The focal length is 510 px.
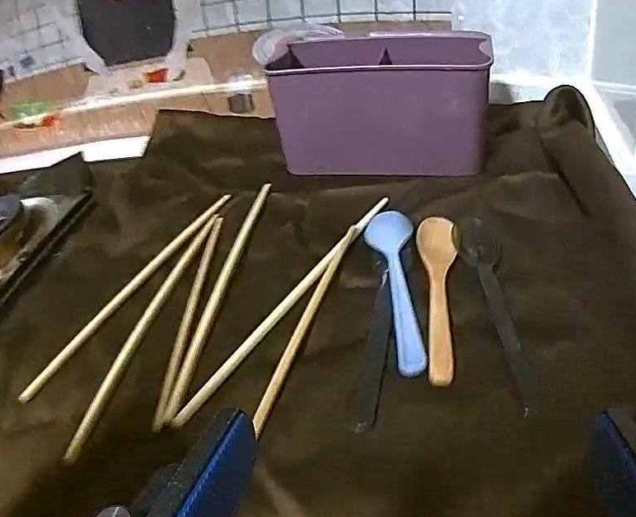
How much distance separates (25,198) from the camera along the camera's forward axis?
0.545m

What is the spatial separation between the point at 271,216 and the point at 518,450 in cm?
26.5

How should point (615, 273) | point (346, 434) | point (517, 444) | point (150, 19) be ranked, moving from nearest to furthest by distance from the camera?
point (517, 444)
point (346, 434)
point (615, 273)
point (150, 19)

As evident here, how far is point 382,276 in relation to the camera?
1.097 feet

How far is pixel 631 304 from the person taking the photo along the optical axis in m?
0.259

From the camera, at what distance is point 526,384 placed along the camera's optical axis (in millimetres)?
243

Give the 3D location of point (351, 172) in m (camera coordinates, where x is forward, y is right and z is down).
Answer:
(0.451, 0.029, -0.077)

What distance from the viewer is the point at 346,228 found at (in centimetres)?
38.4

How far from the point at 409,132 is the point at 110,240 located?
270 mm

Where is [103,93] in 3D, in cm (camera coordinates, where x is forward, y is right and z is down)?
(64.5, -30.9, -22.8)

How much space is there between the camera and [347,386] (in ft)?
0.871

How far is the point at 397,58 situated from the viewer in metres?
0.441

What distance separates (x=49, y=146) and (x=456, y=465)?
74.3 cm

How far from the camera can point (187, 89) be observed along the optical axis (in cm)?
60.5

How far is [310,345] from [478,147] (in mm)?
229

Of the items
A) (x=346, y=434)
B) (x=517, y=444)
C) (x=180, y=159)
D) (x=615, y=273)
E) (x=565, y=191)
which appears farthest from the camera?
(x=180, y=159)

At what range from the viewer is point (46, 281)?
0.387 m

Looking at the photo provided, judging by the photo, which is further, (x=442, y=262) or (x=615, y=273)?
(x=442, y=262)

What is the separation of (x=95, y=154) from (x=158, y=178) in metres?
0.229

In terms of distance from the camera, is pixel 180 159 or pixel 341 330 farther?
pixel 180 159

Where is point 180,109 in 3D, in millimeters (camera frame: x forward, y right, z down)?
(613, -181, -187)

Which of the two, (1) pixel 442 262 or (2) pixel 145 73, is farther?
(2) pixel 145 73

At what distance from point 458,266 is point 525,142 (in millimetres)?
184
